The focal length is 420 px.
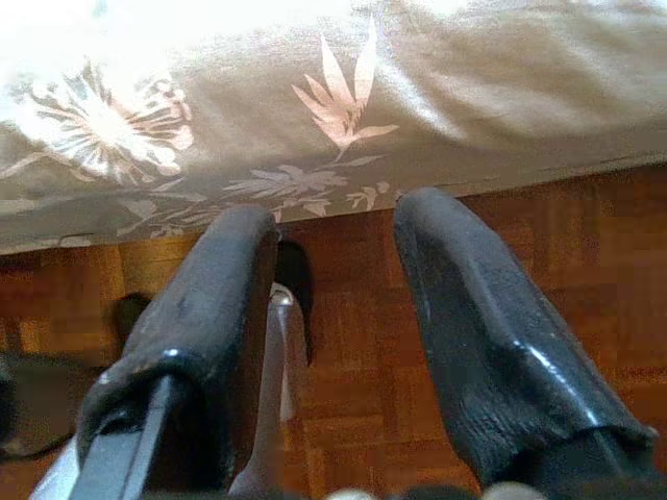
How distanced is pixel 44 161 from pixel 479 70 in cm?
24.7

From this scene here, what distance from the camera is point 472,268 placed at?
0.063m

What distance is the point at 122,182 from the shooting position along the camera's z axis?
263 mm

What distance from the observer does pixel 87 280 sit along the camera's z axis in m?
0.686

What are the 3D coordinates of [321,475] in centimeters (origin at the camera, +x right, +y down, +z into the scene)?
(-1.4, 42.4, 76.8)

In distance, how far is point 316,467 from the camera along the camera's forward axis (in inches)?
30.15

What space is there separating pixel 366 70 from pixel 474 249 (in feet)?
0.571

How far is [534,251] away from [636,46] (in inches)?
23.15

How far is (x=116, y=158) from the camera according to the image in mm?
245

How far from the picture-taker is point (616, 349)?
0.760 m

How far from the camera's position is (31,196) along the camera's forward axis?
0.888 ft

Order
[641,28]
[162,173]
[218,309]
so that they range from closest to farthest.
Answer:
[218,309] → [641,28] → [162,173]

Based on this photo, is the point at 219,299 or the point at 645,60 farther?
the point at 645,60

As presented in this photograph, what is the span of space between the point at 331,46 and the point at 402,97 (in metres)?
0.045

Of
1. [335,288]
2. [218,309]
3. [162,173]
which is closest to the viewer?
[218,309]

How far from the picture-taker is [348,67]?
0.214 metres

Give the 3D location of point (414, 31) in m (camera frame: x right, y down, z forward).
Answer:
(0.042, -0.106, 0.206)

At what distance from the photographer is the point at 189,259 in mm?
69

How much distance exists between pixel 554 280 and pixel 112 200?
0.731m

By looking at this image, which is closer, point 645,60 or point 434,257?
point 434,257

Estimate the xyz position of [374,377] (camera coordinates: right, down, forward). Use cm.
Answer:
(7.9, 22.8, 72.2)

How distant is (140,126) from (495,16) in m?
0.194

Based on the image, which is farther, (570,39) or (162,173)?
(162,173)
